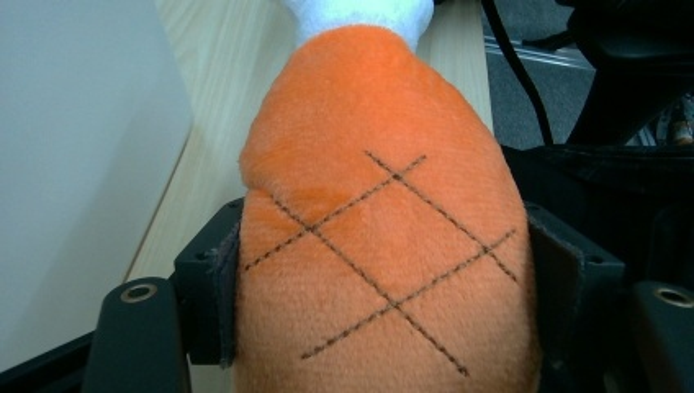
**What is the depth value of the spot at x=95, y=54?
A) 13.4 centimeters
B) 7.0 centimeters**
A) 13.4 centimeters

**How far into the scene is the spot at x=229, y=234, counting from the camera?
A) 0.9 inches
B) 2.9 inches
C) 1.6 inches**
B) 2.9 inches

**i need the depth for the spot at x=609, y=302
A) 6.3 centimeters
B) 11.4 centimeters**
A) 6.3 centimeters

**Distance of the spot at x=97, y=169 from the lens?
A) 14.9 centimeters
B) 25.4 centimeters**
A) 14.9 centimeters

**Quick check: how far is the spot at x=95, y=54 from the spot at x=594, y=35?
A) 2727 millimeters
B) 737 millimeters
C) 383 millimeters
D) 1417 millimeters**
C) 383 millimeters

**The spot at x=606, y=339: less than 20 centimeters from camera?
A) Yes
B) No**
A) Yes

